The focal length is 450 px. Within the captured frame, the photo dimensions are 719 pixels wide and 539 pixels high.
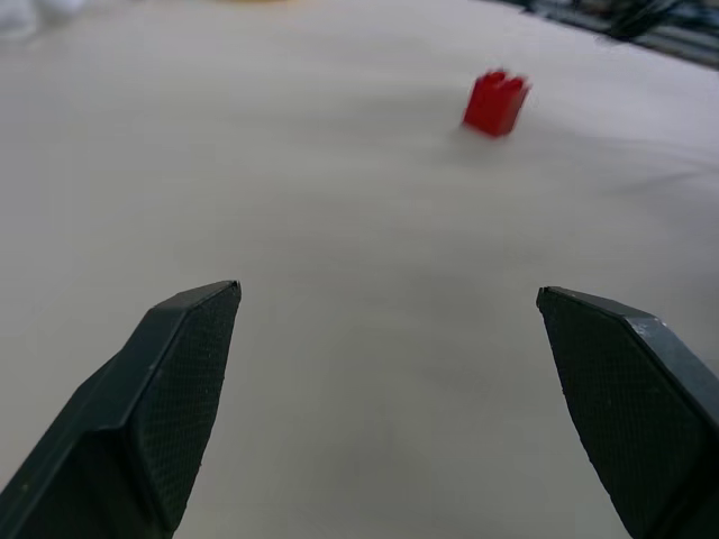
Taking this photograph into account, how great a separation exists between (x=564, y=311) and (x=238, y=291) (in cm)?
7.1

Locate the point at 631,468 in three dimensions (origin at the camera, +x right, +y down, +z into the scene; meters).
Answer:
(0.043, 0.031, 0.068)

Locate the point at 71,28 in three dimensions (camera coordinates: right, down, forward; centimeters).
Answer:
(-25.7, -21.7, 39.0)

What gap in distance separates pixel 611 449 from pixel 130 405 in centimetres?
7.5

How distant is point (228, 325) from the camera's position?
0.313 feet

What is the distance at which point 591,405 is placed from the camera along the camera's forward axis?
80 millimetres

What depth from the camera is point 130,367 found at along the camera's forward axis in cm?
6.3

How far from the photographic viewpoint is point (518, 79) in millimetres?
321

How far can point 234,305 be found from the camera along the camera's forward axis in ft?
0.32

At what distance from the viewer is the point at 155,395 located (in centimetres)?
6.1

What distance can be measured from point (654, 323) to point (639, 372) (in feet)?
0.03

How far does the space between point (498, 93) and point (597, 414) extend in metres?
0.29

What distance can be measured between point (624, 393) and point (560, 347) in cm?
2.3

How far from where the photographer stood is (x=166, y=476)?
0.07 meters

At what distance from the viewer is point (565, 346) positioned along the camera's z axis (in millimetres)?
90

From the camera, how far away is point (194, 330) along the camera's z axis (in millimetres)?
75

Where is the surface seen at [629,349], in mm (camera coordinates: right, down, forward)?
(43, 13, 70)

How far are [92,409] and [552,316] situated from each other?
8.8 centimetres
